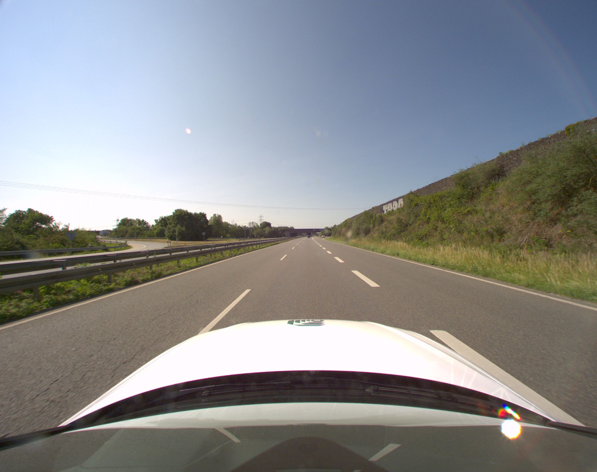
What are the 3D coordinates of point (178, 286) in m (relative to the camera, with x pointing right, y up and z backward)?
(-3.77, -1.55, -6.77)

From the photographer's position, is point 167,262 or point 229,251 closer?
point 167,262

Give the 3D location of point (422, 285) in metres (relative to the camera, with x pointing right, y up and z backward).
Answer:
(3.52, -1.46, -6.53)

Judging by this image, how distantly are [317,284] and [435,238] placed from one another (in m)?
15.2

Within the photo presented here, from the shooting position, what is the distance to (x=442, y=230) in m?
17.4

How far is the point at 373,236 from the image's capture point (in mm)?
34257

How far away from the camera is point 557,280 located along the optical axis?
6054 mm

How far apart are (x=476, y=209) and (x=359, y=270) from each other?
12.2m

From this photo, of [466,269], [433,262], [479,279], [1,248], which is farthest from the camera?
[1,248]

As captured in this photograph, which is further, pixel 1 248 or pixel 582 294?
pixel 1 248

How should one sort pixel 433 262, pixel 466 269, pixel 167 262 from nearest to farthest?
1. pixel 466 269
2. pixel 433 262
3. pixel 167 262

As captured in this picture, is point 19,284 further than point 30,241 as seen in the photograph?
No

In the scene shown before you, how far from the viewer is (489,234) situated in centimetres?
1308

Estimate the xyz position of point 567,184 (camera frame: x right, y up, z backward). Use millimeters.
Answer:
(11208, 2084, -9450)

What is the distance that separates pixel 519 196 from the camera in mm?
11342

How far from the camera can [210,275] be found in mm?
8622

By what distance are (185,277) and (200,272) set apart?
1.37 metres

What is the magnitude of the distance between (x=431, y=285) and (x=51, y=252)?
33045mm

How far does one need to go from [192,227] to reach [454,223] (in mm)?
75725

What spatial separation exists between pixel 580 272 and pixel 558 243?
13.5 ft

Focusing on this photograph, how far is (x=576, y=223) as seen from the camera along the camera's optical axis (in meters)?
8.17

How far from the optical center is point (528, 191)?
36.9 feet

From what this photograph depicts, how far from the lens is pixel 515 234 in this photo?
453 inches
